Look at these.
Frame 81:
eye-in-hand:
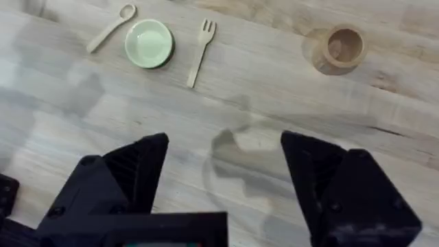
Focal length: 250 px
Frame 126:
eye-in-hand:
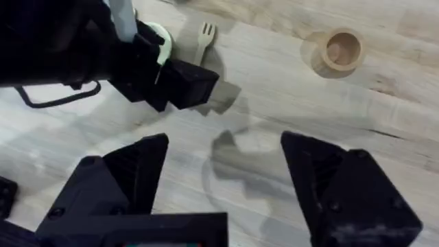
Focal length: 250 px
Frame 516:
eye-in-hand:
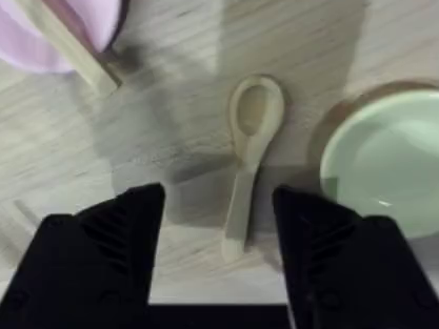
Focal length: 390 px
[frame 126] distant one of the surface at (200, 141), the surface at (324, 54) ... The surface at (200, 141).
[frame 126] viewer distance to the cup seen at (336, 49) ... 378mm.
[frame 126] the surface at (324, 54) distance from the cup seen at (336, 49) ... 59mm.
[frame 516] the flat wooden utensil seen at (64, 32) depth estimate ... 165mm.
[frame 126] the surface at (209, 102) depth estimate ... 410mm.
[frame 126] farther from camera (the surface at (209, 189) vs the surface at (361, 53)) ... The surface at (209, 189).
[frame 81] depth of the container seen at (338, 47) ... 377mm.
